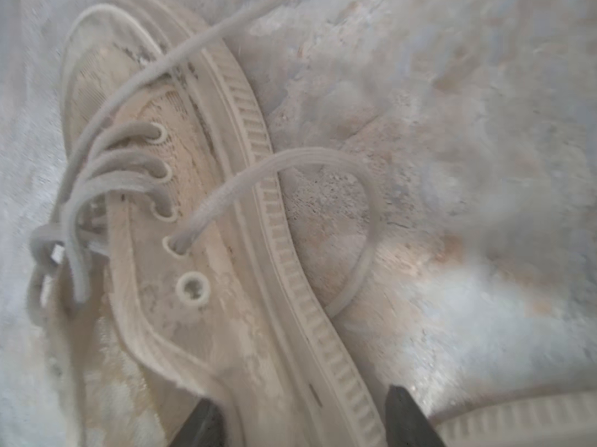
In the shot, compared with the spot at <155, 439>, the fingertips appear higher.
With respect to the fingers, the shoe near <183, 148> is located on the left.
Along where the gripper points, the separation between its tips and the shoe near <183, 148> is 7.7 centimetres.
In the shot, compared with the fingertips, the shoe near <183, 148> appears higher.
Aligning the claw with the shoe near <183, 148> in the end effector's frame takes 5.0 centimetres to the left and 3.6 centimetres up.
